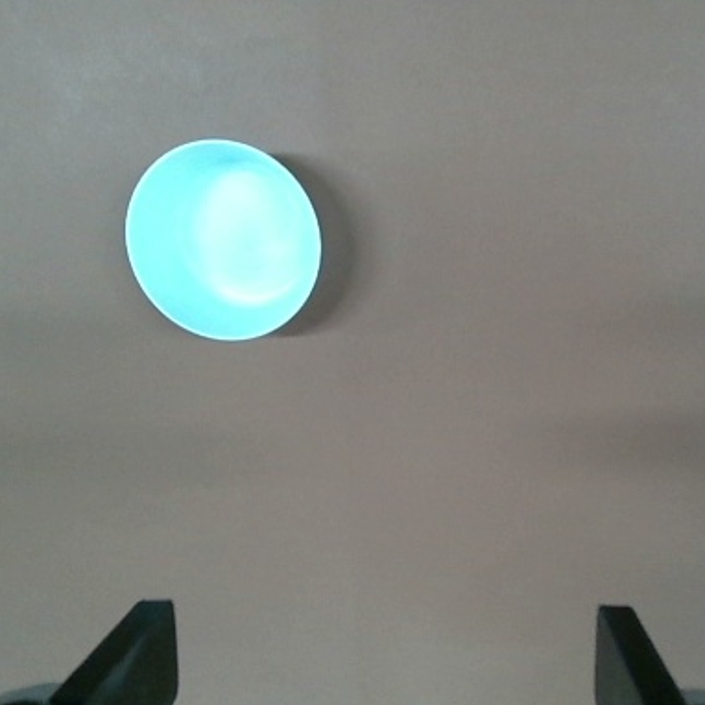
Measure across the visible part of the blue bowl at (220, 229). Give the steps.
Physical size: about 11.9 cm
Opposite edges: (223, 141), (223, 338)
Apparent size = 338 - 141 = 197 px
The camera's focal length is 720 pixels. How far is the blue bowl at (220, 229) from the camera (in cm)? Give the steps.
Depth = focal length * physical size / apparent size = 720 * 11.9 / 197 = 43.5 cm
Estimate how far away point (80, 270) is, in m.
0.478
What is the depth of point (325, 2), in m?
0.424
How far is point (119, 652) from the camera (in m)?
0.125
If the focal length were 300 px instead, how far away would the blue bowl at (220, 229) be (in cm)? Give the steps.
Depth = focal length * physical size / apparent size = 300 * 11.9 / 197 = 18.1 cm
